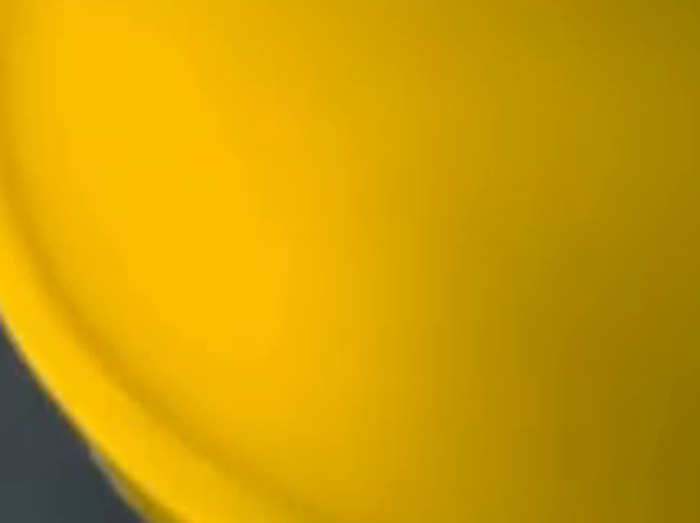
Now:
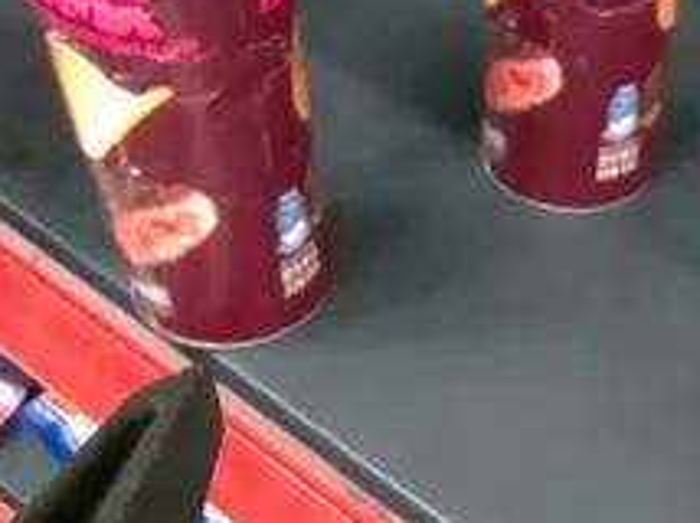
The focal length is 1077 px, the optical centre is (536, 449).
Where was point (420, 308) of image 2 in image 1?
out of view
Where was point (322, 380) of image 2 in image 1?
out of view
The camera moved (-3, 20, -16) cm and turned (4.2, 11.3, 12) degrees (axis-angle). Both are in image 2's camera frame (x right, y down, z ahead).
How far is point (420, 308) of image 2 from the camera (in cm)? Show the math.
In image 1: out of view, so can't triangulate
Depth by eye ≈ 35.4 cm
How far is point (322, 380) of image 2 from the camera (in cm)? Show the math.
In image 1: out of view, so can't triangulate
Depth by eye ≈ 33.2 cm
